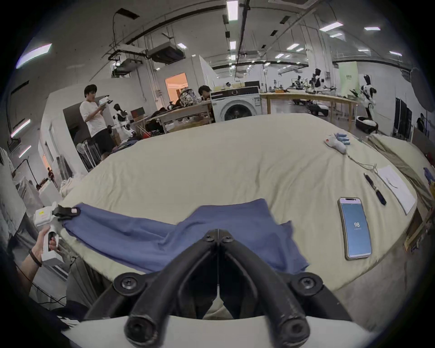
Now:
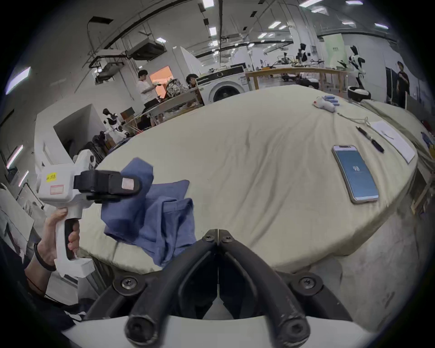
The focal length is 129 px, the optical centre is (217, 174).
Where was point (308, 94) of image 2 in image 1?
[320, 129]
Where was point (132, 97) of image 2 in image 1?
[145, 97]
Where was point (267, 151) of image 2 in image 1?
[276, 193]
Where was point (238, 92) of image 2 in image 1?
[250, 112]
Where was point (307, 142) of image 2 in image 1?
[316, 188]
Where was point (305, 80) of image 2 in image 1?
[315, 106]
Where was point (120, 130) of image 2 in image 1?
[128, 128]
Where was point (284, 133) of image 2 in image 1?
[295, 174]
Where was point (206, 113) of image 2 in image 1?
[216, 131]
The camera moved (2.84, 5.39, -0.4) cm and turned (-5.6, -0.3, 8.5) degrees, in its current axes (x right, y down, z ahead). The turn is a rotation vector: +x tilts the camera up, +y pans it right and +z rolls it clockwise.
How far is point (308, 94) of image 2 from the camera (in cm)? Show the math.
Match in image 1: (320, 129)
Lens distortion: too large to triangulate
Estimated depth ≈ 57.0 cm
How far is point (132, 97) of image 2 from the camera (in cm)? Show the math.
Match in image 1: (145, 97)
Lens distortion: too large to triangulate
Estimated depth ≈ 456.2 cm
